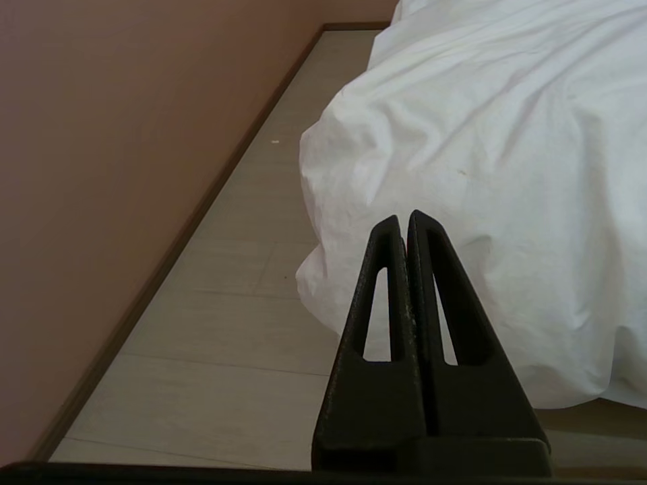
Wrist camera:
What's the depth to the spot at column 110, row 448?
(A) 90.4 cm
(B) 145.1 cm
A
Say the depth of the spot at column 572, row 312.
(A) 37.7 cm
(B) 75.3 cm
A
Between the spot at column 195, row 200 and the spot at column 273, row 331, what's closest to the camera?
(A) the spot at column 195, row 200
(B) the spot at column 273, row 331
B
